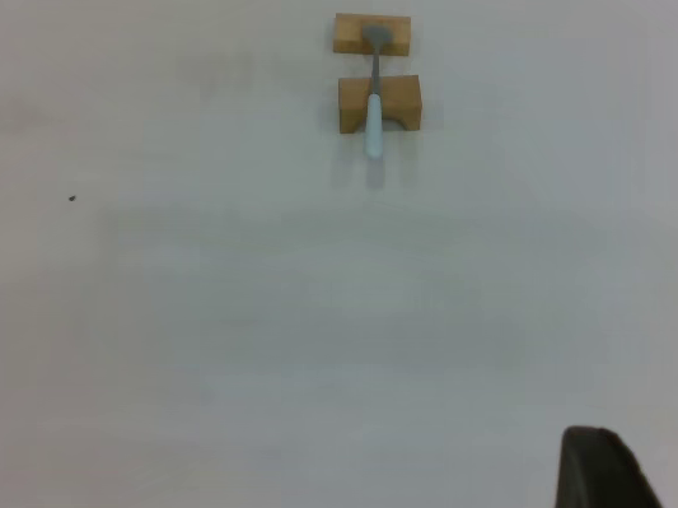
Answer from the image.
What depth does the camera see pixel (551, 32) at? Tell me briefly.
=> The depth of pixel (551, 32) is 0.642m.
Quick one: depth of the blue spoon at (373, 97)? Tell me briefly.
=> Along the camera's viewing axis, the blue spoon at (373, 97) is 0.564m out.
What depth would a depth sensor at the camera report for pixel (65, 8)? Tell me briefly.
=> Measured from the camera, pixel (65, 8) is 0.645m away.
